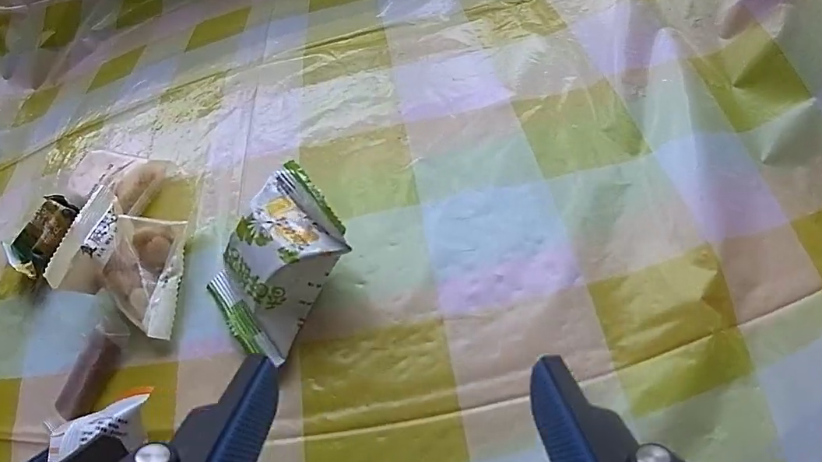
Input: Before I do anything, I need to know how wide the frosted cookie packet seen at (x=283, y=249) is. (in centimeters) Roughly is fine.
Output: Something like 4 cm.
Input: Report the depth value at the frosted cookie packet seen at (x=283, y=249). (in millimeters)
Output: It's roughly 167 mm from the lens.
